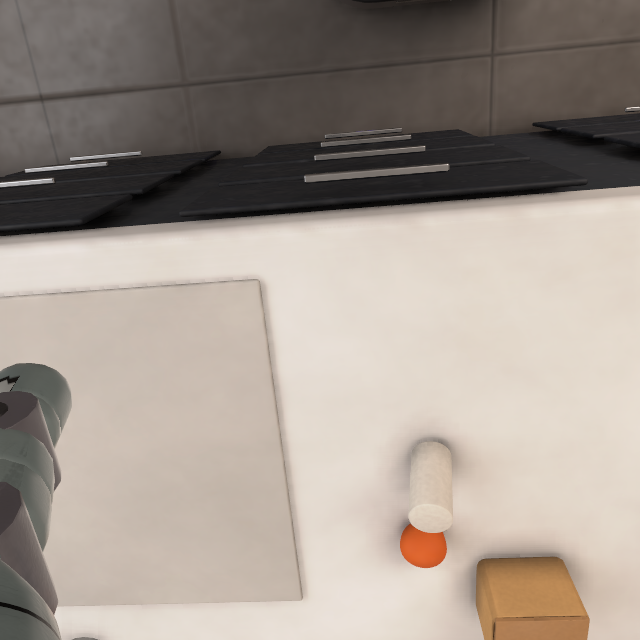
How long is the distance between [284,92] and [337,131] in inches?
5.91

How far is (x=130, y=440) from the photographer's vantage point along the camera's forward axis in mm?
607

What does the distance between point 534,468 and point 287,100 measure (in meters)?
1.01

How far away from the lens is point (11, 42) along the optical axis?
127.3cm

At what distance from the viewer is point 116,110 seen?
131.9 cm

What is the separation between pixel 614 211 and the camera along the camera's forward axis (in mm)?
493

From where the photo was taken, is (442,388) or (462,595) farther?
(462,595)

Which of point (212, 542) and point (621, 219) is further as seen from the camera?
point (212, 542)

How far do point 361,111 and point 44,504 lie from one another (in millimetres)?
1314

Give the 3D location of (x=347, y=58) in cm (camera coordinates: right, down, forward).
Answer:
(6.2, -58.9, 125.2)

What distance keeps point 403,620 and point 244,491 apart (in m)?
0.28

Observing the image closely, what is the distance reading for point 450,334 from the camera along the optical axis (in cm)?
54.6

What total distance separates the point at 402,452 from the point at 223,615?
0.33 m

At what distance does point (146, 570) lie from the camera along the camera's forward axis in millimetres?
680

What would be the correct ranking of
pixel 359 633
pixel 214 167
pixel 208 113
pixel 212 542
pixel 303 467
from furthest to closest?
pixel 208 113 > pixel 214 167 > pixel 359 633 > pixel 212 542 > pixel 303 467

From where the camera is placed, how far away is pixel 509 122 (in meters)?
1.29

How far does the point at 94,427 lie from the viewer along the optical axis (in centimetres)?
60.2

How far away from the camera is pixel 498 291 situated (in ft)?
1.73

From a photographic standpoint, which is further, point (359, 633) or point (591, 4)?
point (591, 4)

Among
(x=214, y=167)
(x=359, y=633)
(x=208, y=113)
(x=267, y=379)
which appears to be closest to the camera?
(x=267, y=379)

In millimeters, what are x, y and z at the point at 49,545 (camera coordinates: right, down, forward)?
(-327, 272, 672)

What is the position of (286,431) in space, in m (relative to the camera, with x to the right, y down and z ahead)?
(-0.036, 0.120, 0.599)

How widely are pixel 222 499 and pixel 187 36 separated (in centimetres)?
106.1
